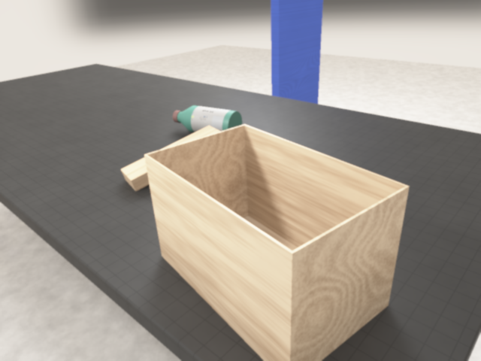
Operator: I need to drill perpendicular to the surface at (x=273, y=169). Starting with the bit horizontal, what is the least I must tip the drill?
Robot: 0 degrees
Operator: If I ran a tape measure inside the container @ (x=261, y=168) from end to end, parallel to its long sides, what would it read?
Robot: 24.2 cm
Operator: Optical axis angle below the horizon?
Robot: 27 degrees
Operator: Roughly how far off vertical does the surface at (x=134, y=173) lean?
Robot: 78 degrees
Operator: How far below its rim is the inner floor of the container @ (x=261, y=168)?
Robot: 14.7 cm
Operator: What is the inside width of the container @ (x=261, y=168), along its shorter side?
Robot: 14.7 cm
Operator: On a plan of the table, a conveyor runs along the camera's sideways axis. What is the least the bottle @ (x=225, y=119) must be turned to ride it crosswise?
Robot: 58 degrees
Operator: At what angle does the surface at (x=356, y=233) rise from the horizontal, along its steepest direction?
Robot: 90 degrees
